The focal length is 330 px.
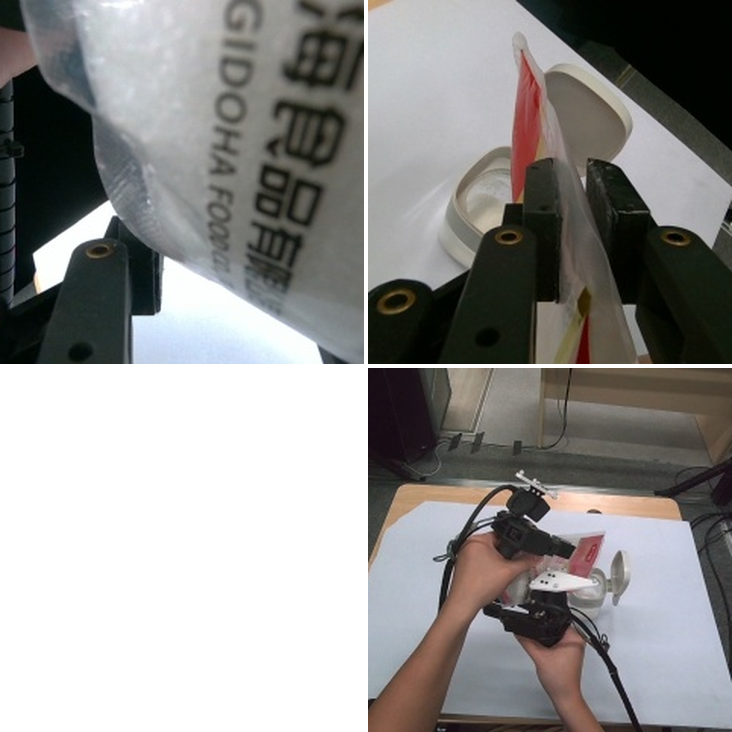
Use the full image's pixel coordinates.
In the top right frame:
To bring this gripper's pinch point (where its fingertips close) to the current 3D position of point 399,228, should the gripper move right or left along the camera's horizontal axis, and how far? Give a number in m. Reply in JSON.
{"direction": "left", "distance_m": 0.143}

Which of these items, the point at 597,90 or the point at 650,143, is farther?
the point at 650,143

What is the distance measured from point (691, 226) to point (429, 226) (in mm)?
317

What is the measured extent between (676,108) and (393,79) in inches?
52.95

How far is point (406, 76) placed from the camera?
0.36 metres

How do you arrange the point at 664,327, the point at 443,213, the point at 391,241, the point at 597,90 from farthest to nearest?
the point at 443,213 > the point at 391,241 > the point at 597,90 > the point at 664,327

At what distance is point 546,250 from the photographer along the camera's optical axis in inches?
3.18

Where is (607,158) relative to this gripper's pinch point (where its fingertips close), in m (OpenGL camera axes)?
(0.033, 0.018, -0.118)

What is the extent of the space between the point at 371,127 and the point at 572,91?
0.22 meters

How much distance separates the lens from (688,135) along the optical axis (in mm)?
1498

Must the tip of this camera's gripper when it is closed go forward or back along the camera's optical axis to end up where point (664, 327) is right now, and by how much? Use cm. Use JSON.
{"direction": "back", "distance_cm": 4.1}

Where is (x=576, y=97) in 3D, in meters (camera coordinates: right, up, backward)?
(0.017, 0.054, -0.212)

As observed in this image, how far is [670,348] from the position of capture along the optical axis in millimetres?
67

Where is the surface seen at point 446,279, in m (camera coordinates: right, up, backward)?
(-0.093, -0.088, -0.291)

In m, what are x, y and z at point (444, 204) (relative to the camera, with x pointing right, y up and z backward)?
(-0.103, -0.022, -0.319)

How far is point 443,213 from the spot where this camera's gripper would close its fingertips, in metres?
0.23

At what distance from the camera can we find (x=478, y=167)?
0.24 meters

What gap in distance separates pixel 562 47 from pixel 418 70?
20.7 centimetres

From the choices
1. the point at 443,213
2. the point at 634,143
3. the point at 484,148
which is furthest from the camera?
the point at 634,143

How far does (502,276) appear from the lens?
2.42 inches

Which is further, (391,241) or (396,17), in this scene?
(396,17)

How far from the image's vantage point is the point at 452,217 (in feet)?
0.75

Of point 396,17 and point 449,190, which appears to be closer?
point 449,190

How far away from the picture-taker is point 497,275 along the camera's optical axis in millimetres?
62

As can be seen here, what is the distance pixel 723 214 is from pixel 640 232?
43.2cm

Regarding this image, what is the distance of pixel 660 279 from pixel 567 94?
0.17m

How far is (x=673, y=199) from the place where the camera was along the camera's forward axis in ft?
1.41
